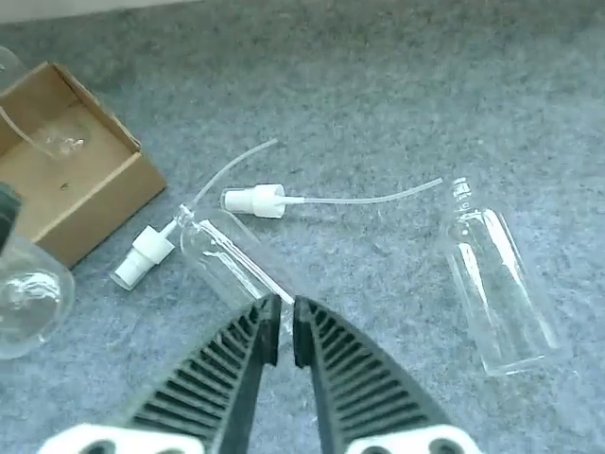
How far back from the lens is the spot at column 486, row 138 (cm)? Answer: 29.7 cm.
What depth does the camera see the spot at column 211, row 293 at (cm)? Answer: 27.7 cm.
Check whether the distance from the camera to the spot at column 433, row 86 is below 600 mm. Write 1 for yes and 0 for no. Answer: 1
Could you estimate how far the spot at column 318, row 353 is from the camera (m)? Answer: 0.104 m.
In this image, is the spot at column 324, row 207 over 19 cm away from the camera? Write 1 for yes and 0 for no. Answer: 1
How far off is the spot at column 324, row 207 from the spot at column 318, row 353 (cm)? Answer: 19.5 cm.
